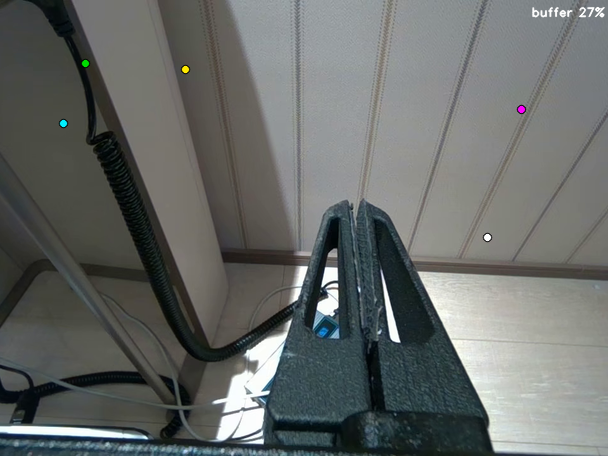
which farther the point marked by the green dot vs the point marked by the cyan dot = the point marked by the cyan dot
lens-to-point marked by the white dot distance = 826 mm
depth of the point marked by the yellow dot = 641 mm
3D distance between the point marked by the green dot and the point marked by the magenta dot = 565 mm
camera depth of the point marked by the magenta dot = 596 mm
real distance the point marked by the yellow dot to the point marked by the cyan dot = 214 mm
